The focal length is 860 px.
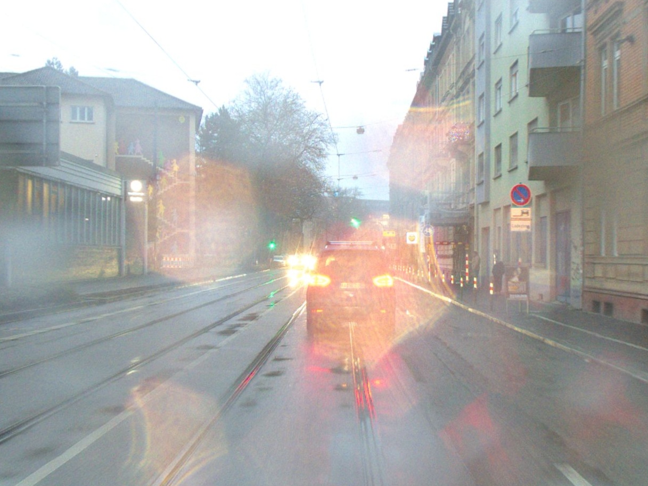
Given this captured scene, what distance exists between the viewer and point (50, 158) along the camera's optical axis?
29.7 metres

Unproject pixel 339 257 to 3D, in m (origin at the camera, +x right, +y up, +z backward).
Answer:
(0.31, -0.26, -16.70)

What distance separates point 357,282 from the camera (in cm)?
1669

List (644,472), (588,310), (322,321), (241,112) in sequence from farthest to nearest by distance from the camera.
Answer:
(241,112) > (588,310) > (322,321) > (644,472)

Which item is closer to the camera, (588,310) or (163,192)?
(588,310)

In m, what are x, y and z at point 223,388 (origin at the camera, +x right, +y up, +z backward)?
(-1.20, -1.65, -10.26)

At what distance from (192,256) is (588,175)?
193 feet

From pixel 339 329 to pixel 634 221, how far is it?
8263 mm

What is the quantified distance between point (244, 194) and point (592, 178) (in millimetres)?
50600

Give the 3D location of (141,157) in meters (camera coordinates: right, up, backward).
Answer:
(-16.41, 7.31, -78.22)

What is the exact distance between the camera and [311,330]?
1666 cm

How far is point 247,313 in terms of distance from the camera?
1670cm

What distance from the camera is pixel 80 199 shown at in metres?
43.4

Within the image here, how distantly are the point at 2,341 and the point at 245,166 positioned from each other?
5703cm

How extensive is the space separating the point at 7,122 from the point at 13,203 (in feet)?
8.68

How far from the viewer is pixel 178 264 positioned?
7602 centimetres

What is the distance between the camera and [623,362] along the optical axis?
12.5 metres

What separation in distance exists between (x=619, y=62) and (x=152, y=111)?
2401 inches

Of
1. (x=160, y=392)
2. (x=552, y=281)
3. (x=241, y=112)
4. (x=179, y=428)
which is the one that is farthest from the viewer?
(x=241, y=112)

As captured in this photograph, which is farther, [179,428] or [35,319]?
[35,319]

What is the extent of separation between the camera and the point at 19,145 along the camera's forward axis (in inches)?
1172

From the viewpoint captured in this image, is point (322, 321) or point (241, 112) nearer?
point (322, 321)

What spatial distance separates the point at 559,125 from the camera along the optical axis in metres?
24.4
